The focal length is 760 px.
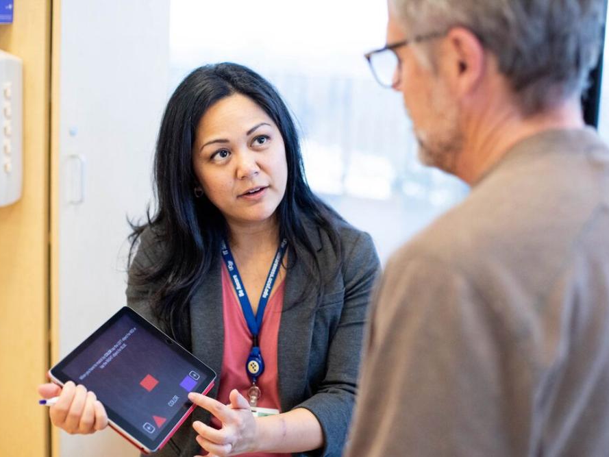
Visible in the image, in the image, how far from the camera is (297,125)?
1.72 m

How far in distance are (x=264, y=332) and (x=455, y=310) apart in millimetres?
949

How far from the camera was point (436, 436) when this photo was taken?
753 mm

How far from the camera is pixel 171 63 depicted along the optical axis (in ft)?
8.39

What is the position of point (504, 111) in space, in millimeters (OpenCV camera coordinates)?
(219, -128, 836)

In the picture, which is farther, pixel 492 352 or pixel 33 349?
pixel 33 349

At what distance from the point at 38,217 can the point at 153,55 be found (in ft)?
1.98

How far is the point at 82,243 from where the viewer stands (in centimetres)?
228

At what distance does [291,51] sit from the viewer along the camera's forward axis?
7.77 ft

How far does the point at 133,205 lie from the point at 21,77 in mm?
498

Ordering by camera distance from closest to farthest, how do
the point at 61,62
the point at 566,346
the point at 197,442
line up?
1. the point at 566,346
2. the point at 197,442
3. the point at 61,62

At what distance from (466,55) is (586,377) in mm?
353

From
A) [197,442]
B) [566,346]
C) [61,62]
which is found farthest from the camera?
[61,62]

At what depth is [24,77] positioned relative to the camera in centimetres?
218

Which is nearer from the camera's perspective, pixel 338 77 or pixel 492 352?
pixel 492 352

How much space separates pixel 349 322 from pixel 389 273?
872 mm

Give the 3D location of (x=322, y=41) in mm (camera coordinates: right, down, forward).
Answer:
(56, -565, 2312)

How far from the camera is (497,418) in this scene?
0.74m

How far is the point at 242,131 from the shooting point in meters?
1.59

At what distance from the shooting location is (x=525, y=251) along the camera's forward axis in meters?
0.73

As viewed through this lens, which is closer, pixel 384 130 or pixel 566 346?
pixel 566 346

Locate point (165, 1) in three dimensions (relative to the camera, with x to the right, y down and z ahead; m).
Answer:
(-0.43, -0.70, 2.36)

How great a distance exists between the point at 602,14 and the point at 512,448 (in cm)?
50
